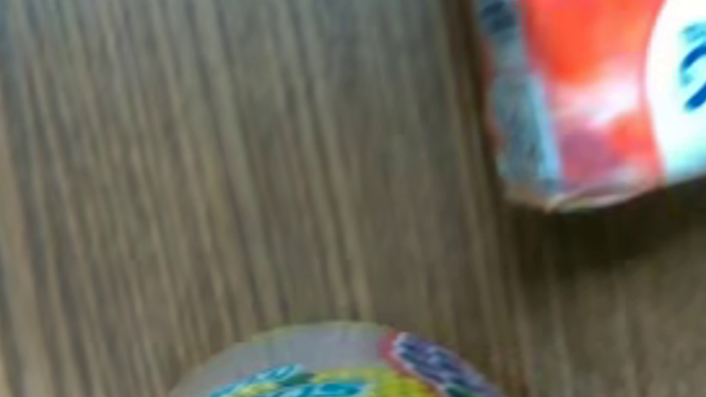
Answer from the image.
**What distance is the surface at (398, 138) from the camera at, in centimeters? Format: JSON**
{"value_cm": 11.1}

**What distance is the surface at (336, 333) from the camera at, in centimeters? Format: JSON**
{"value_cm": 10.9}

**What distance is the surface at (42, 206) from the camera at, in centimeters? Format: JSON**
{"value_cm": 11.2}

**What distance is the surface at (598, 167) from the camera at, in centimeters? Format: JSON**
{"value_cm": 8.1}

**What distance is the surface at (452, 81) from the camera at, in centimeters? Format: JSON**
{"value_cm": 11.0}

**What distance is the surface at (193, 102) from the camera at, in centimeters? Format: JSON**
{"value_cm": 11.0}

